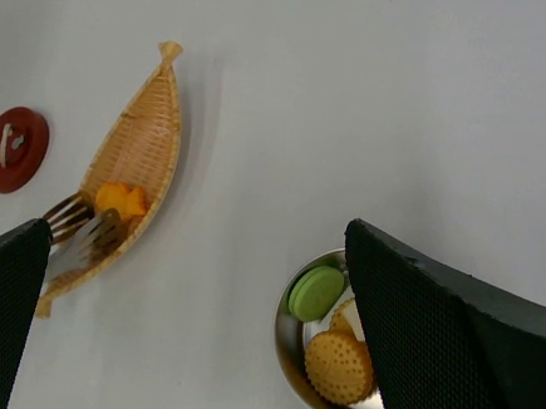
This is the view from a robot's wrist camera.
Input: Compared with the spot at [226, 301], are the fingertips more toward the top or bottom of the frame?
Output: top
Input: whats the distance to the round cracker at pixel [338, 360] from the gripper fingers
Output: 8.7 inches
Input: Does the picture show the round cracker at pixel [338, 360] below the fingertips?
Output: yes
